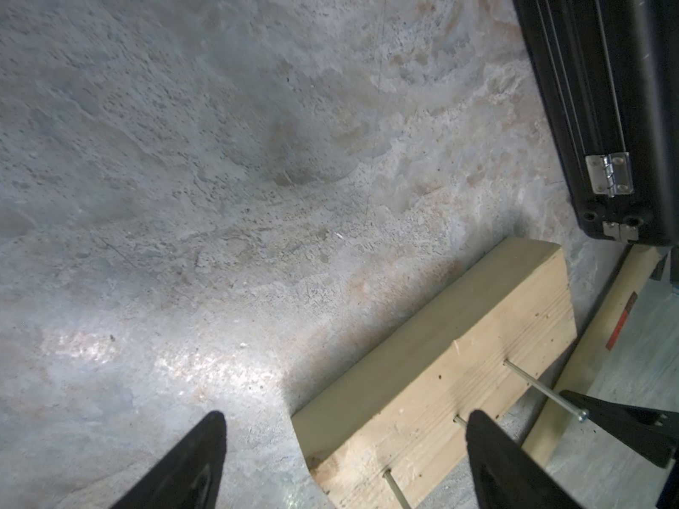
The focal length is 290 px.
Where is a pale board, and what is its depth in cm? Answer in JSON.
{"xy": [377, 423], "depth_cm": 14.9}
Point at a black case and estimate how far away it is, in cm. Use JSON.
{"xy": [646, 71], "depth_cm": 16.2}
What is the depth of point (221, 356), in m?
0.150
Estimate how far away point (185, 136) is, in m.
0.127
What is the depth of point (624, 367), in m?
0.347
